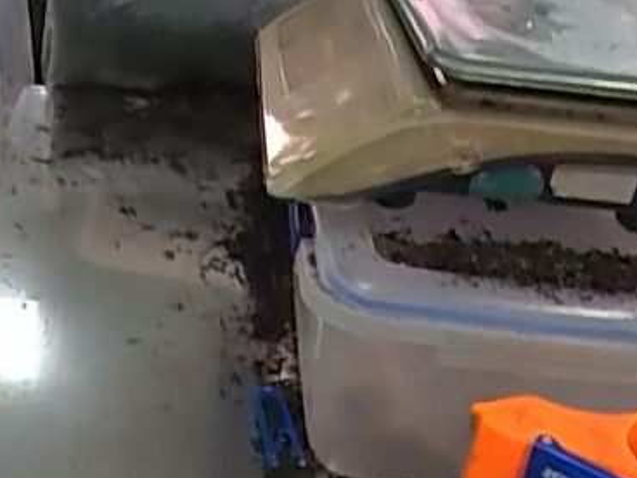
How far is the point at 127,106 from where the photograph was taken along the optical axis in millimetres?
1166

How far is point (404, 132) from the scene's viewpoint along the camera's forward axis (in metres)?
0.617

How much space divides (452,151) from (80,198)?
1.649ft

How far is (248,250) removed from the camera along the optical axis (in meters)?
0.945

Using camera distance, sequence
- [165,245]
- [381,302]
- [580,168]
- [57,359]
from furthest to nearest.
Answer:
[165,245] > [57,359] > [580,168] > [381,302]

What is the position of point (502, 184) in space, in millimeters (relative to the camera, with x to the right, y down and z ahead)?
(124, -37, 652)

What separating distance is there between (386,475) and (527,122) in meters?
0.262

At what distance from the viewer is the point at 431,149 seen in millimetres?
641

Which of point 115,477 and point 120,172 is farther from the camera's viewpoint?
point 120,172

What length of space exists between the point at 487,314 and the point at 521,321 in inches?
0.85

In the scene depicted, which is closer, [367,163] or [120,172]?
[367,163]

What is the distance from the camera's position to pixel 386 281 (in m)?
0.595

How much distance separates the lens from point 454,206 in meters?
0.684

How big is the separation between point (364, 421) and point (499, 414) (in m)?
0.159

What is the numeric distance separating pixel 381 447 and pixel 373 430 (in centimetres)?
1.4

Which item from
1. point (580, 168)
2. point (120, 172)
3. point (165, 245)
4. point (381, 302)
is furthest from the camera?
point (120, 172)

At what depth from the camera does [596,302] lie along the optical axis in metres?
0.603

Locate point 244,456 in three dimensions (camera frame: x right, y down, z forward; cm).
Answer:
(-5.1, 15.0, 67.0)

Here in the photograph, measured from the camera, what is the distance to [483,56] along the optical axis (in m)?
0.603

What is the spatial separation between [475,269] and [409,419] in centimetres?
12.7

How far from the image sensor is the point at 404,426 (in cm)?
67.3

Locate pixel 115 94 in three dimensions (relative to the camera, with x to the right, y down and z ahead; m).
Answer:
(-0.248, -0.176, 1.164)

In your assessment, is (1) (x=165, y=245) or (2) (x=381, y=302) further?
(1) (x=165, y=245)
